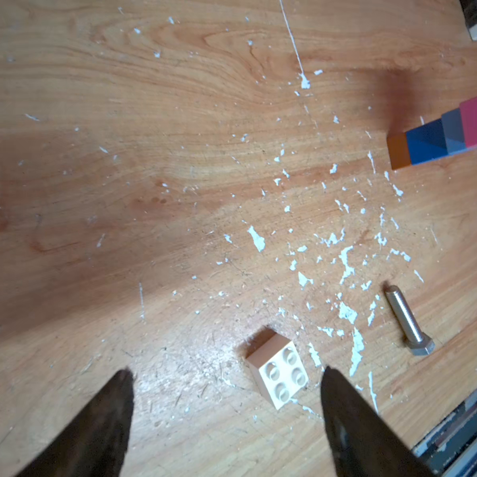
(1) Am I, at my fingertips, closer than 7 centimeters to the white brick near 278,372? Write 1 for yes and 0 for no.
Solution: 0
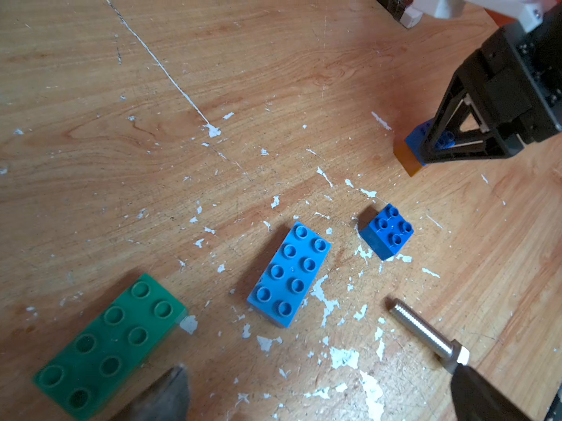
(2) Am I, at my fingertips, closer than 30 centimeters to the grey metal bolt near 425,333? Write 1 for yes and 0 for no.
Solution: 1
